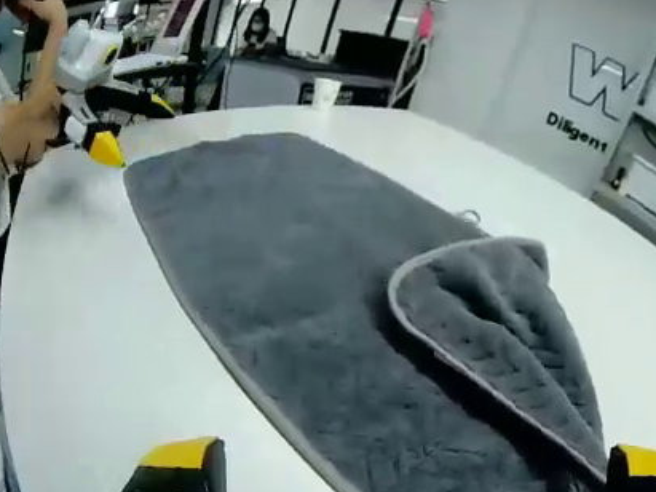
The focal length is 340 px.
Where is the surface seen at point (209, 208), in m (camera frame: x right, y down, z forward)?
(-0.125, -0.041, 0.339)

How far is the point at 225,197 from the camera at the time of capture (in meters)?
0.363

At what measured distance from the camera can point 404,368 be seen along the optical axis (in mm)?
201

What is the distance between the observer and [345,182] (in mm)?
443

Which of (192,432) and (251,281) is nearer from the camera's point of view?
(192,432)

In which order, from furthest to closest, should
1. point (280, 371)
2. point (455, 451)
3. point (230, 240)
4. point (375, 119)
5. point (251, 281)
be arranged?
1. point (375, 119)
2. point (230, 240)
3. point (251, 281)
4. point (280, 371)
5. point (455, 451)

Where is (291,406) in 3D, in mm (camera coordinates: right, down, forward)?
(-24, 87, 171)

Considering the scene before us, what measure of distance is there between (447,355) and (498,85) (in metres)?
2.707

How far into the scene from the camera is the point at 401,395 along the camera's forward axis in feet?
0.600

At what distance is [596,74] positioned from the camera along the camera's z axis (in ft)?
5.490

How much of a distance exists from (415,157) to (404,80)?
2.305 metres

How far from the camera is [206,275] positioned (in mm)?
254

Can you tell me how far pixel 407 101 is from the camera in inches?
106.31

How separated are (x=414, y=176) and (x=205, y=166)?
32.6 centimetres

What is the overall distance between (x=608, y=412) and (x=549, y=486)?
0.117m

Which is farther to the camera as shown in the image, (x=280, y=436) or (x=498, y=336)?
(x=498, y=336)

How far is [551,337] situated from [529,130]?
8.541ft

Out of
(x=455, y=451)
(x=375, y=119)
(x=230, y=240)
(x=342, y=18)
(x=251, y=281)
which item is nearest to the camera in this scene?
(x=455, y=451)

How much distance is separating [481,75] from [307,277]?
2.693 m

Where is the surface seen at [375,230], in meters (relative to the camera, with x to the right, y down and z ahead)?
(0.049, -0.016, 0.346)

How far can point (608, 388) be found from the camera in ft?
0.659

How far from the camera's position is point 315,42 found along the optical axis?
4.066 meters

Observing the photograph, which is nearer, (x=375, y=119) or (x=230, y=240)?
(x=230, y=240)
